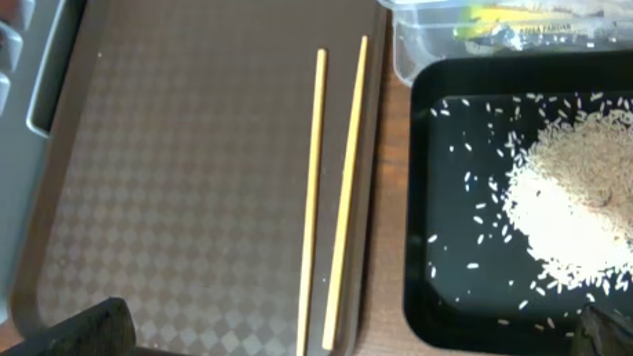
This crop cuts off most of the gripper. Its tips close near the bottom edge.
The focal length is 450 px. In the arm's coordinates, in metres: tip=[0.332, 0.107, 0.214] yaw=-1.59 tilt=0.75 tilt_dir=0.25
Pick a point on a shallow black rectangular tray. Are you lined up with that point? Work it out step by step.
Shallow black rectangular tray: at (459, 298)
Spot straight below the gripper: (429, 322)
Offset right in the image ≈ 0.021 m
Offset up in the image ≈ 0.014 m
Image right, in the arm's axes = (cos(yaw), sin(yaw)) = (cos(-1.59), sin(-1.59)) = (-0.019, -1.000)
Image up, in the arm's axes = (-sin(yaw), cos(yaw)) = (1.000, -0.019)
Move = offset right × image right + offset up × image up = 0.021 × (-0.019, -1.000) + 0.014 × (1.000, -0.019) = (0.014, -0.021) m
Goal = tip + move = (0.332, 0.107) + (0.014, -0.021) = (0.346, 0.086) m
Length of the move = √(0.014² + (-0.021)²) = 0.025 m
Lined up (within 0.02 m)? 0.025 ≥ 0.02, so no
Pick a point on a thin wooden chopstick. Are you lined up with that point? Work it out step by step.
Thin wooden chopstick: at (331, 316)
Spot straight below the gripper: (429, 322)
Offset right in the image ≈ -0.067 m
Offset up in the image ≈ 0.003 m
Image right, in the arm's axes = (cos(yaw), sin(yaw)) = (cos(-1.59), sin(-1.59)) = (-0.019, -1.000)
Image up, in the arm's axes = (-sin(yaw), cos(yaw)) = (1.000, -0.019)
Move = offset right × image right + offset up × image up = -0.067 × (-0.019, -1.000) + 0.003 × (1.000, -0.019) = (0.004, 0.067) m
Goal = tip + move = (0.332, 0.107) + (0.004, 0.067) = (0.336, 0.174) m
Length of the move = √(0.004² + 0.067²) = 0.067 m
Lined up (within 0.02 m)? 0.067 ≥ 0.02, so no
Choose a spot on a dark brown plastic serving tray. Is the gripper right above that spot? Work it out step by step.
Dark brown plastic serving tray: at (166, 222)
Spot straight below the gripper: (429, 322)
Offset right in the image ≈ -0.209 m
Offset up in the image ≈ 0.076 m
Image right, in the arm's axes = (cos(yaw), sin(yaw)) = (cos(-1.59), sin(-1.59)) = (-0.019, -1.000)
Image up, in the arm's axes = (-sin(yaw), cos(yaw)) = (1.000, -0.019)
Move = offset right × image right + offset up × image up = -0.209 × (-0.019, -1.000) + 0.076 × (1.000, -0.019) = (0.080, 0.208) m
Goal = tip + move = (0.332, 0.107) + (0.080, 0.208) = (0.412, 0.315) m
Length of the move = √(0.080² + 0.208²) = 0.223 m
Lined up (within 0.02 m)? 0.223 ≥ 0.02, so no
